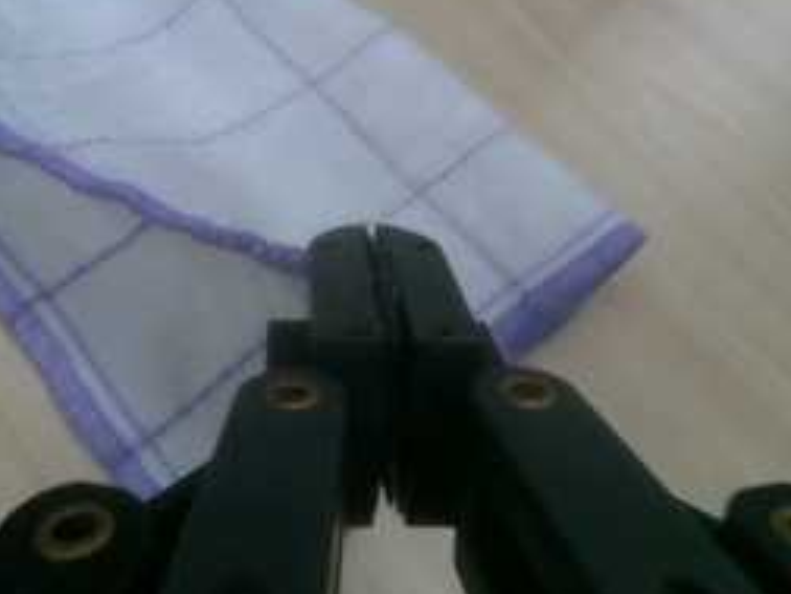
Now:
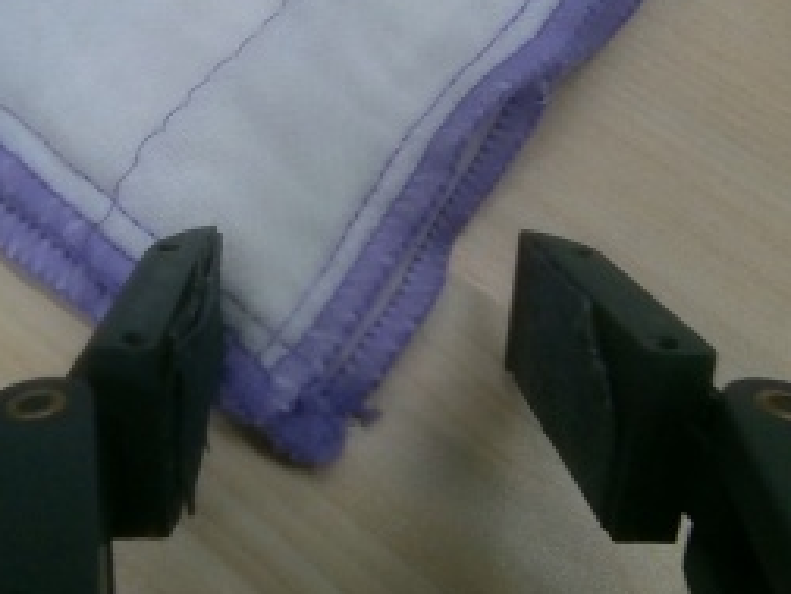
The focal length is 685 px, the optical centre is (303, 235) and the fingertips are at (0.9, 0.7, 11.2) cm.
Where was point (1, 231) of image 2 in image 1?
[66, 395]
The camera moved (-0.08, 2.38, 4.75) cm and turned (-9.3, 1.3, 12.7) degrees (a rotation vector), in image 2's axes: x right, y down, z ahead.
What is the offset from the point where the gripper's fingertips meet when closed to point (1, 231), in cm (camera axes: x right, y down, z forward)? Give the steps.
Same point in image 1: (66, 395)
Lens distortion: small
Corrected for the turn = (66, 395) rotated by (9.3, -1.3, -12.7) degrees = (84, 331)
Shift in y = 331 - 231 = 100 px
Pixels from centre = 331 - 235 = 96 px
Depth = (focal length * move down - pixels from centre * move ahead) / shift = (685 * 2.38 - 96 * 4.75) / 100 = (1630.3 - 456) / 100 = 1174.3 / 100 = 11.7 cm
Right of the camera = (x - centre x) * depth / focal length = (1 - 303) * 11.7 / 685 = -5.2 cm
Down from the camera = (y - centre y) * depth / focal length = (231 - 235) * 11.7 / 685 = -0.1 cm
From the fingertips = (right, down, depth) - fingertips = (-5.2, -0.1, 11.7) - (0.9, 0.7, 11.2) = (-6.1, -0.8, 0.5) cm
Between the fingers? no
